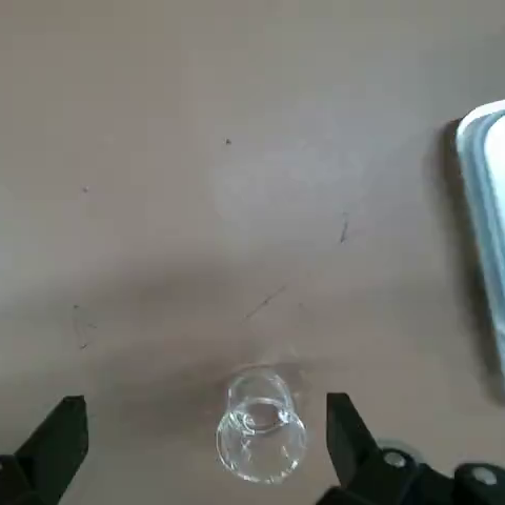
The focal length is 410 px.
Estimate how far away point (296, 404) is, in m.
0.285
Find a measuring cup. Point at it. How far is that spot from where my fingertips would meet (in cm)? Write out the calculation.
Where the fingertips would meet: at (210, 397), depth ≈ 15.6 cm
Measuring cup: at (260, 435), depth ≈ 28.6 cm
Forward = object depth − fingertip depth = 28.6 − 15.6 = 13.0 cm
Right of the fingertips ≈ 2.8 cm
Down from the fingertips ≈ 7.3 cm
Straight-line distance = √(forward² + right² + down²) = √(13.0² + 2.8² + 7.3²) = 15.2 cm
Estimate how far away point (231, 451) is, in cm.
28.8
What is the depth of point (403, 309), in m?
0.278
